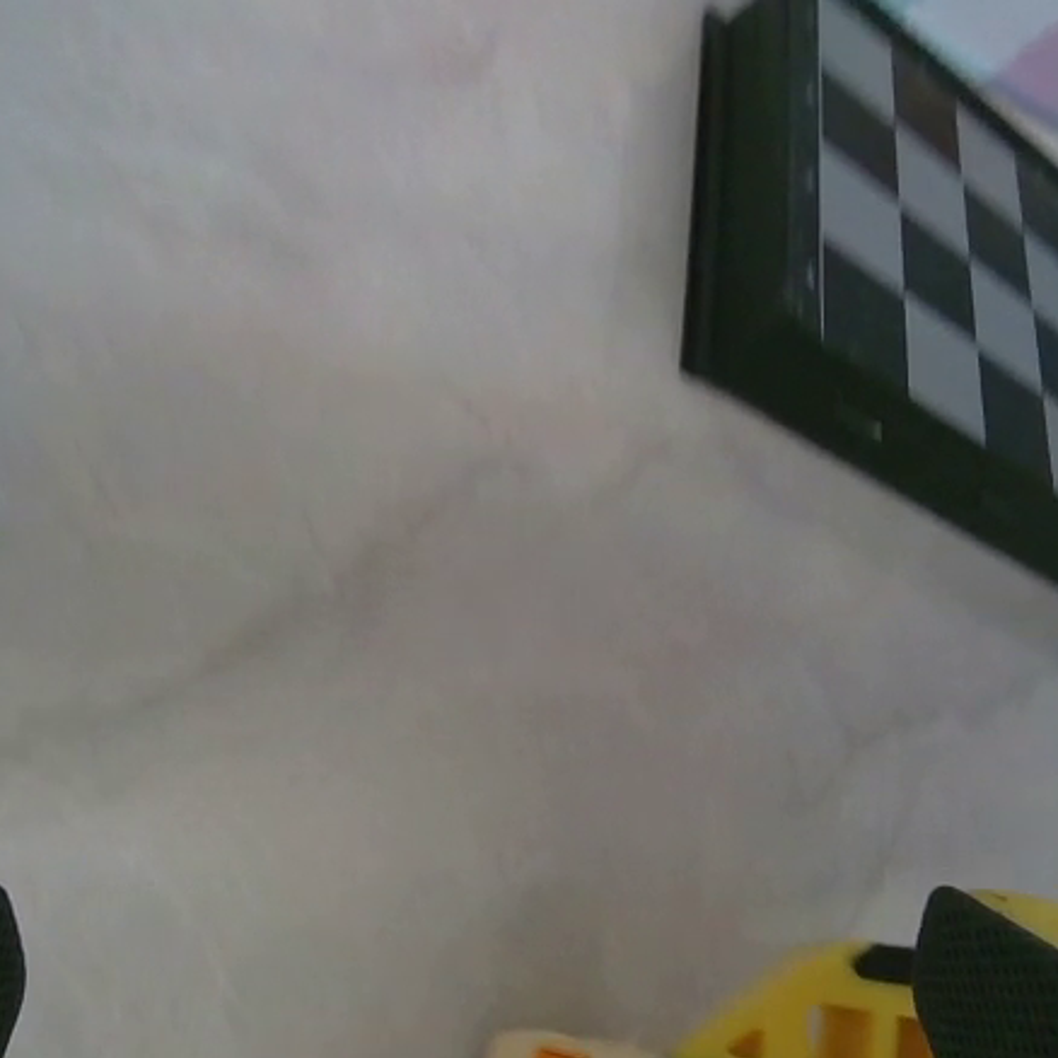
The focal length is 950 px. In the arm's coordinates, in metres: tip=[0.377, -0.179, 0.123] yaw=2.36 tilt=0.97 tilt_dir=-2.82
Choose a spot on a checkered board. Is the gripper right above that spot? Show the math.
Checkered board: pixel (960, 315)
Going straight down, the gripper lands at: (155, 947)
Error right in the image ≈ 0.240 m
Error up in the image ≈ 0.202 m
Image right, in the arm's axes = (cos(yaw), sin(yaw)) = (cos(2.36), sin(2.36)) = (-0.710, 0.704)
Image up, in the arm's axes = (-sin(yaw), cos(yaw)) = (-0.704, -0.710)
Move = error right × image right + error up × image up = 0.240 × (-0.710, 0.704) + 0.202 × (-0.704, -0.710) = (-0.313, 0.026) m
Target = tip + move = (0.377, -0.179) + (-0.313, 0.026) = (0.064, -0.153) m
Distance to move = √((-0.313)² + 0.026²) = 0.314 m
Lined up (within 0.02 m)? 0.314 ≥ 0.02, so no
